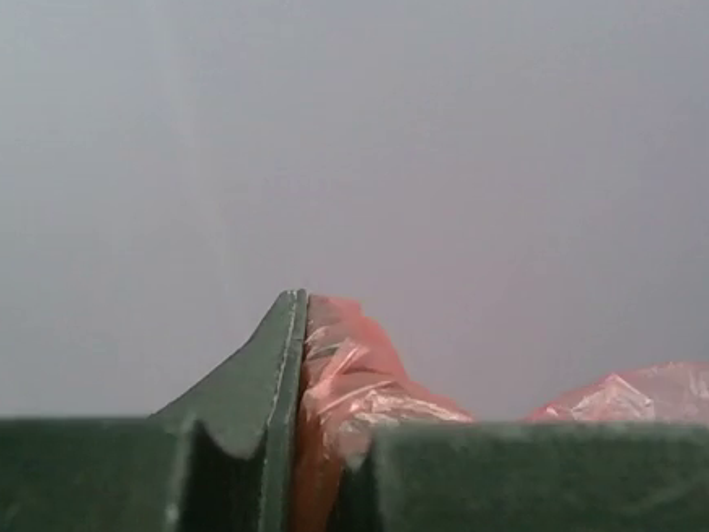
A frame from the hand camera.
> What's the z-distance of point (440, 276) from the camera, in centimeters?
44.8 cm
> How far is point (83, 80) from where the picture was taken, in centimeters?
41.2 cm
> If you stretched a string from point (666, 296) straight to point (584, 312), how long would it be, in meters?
0.054 m
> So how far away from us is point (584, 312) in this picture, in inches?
17.7 in
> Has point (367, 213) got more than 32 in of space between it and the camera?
no
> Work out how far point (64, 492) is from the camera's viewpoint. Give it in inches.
1.2 in
